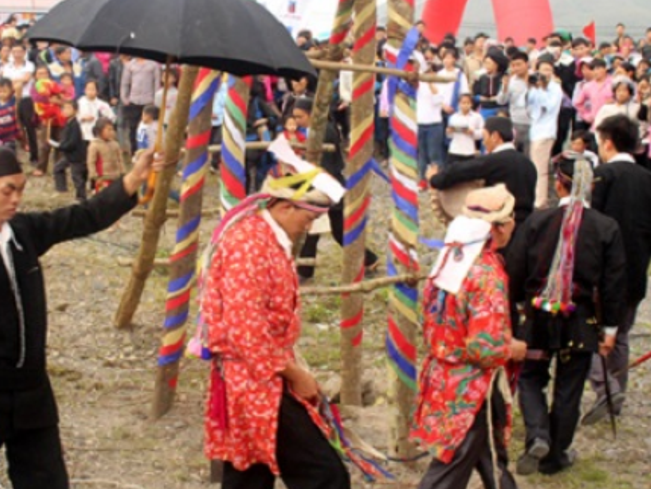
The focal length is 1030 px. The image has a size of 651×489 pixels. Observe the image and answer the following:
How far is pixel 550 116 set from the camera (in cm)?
1343

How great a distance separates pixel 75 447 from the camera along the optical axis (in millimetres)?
6235

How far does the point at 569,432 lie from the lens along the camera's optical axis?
20.2ft

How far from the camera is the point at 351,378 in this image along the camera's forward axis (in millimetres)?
6892

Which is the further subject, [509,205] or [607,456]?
[607,456]

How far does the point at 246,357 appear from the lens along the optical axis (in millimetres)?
4037

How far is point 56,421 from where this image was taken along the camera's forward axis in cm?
448

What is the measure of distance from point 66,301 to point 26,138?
8880mm

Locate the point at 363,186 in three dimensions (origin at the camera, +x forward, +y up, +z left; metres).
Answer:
(6.58, 0.37, -0.24)

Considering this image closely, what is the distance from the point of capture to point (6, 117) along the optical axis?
15.1 metres

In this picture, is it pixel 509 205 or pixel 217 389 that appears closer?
pixel 217 389

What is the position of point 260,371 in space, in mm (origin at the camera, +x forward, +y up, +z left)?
(4059, -501, 258)

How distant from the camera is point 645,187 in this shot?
23.2ft

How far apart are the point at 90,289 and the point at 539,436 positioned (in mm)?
5046

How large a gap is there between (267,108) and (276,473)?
34.6 ft

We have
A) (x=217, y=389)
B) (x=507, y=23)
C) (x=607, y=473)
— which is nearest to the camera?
(x=217, y=389)

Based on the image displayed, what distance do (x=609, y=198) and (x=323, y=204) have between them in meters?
3.43

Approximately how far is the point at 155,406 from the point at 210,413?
2.56m

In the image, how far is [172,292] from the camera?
6.62 meters

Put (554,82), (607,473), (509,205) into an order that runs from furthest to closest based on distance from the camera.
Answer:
1. (554,82)
2. (607,473)
3. (509,205)

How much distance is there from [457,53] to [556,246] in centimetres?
1001

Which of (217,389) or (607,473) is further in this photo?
(607,473)

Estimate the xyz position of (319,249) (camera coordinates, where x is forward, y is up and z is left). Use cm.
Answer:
(1198, -6, 7)
